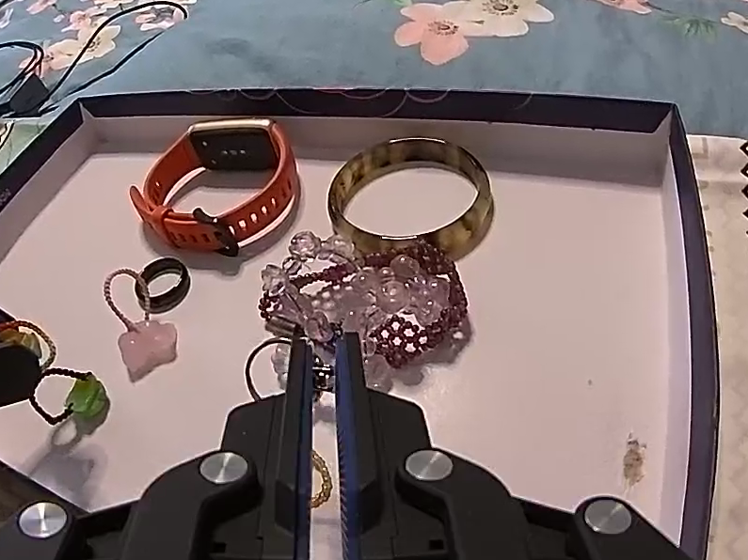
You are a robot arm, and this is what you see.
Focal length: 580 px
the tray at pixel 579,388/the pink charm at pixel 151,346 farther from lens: pink charm
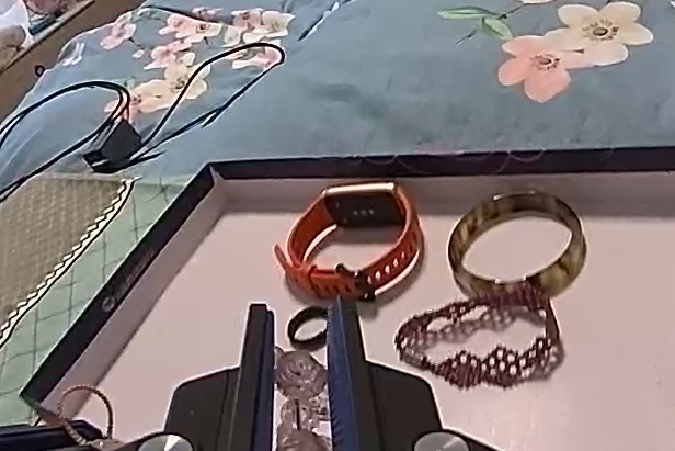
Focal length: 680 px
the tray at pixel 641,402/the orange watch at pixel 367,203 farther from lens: orange watch
